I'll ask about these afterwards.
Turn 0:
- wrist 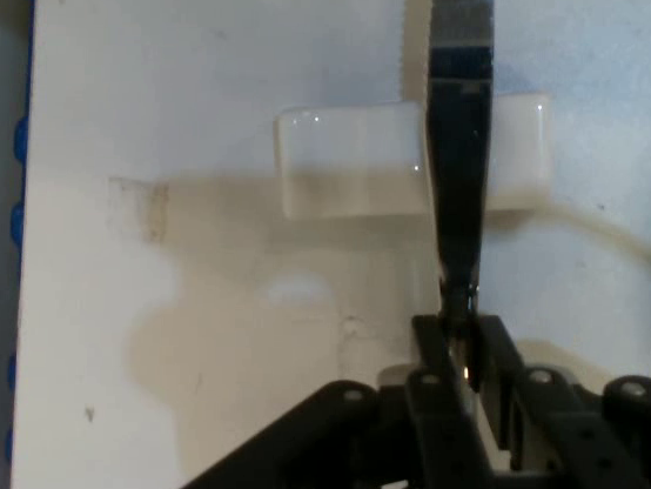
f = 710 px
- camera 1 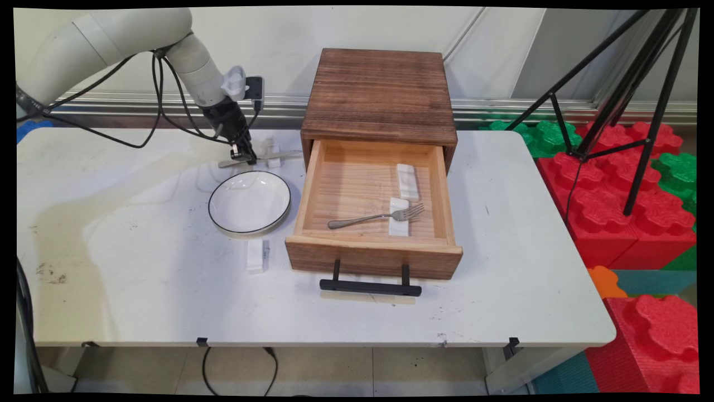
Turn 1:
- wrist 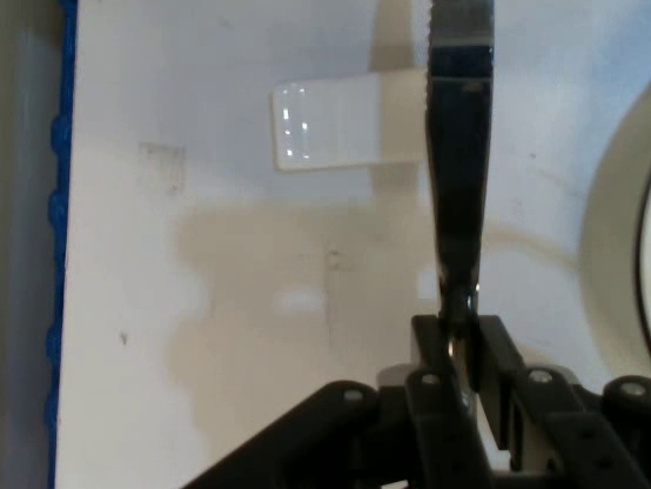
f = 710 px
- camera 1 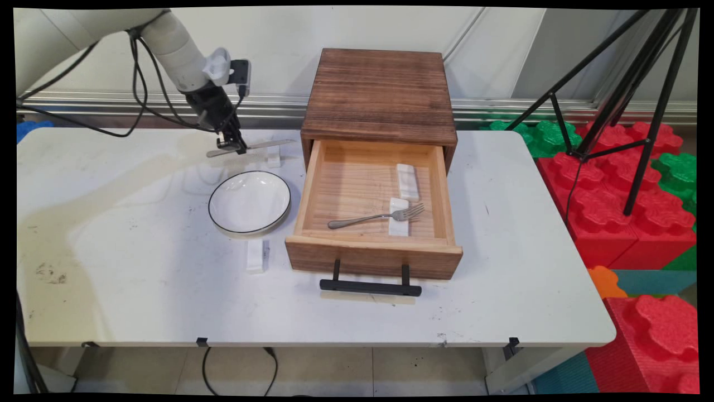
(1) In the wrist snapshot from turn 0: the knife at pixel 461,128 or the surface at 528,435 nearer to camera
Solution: Closer: the surface at 528,435
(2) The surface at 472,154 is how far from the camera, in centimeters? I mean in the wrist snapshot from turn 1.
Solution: Maybe 16.7 centimeters.
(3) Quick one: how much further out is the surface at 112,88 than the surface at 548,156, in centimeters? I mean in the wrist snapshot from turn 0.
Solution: The surface at 112,88 sits 3.1 centimeters further back.
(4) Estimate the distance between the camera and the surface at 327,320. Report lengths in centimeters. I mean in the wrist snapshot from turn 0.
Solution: About 22.1 centimeters from the camera.
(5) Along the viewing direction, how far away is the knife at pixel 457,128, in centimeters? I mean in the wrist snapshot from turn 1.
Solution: 16.5 centimeters or so.
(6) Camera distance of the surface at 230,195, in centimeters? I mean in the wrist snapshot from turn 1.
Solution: It's 27.4 centimeters away.
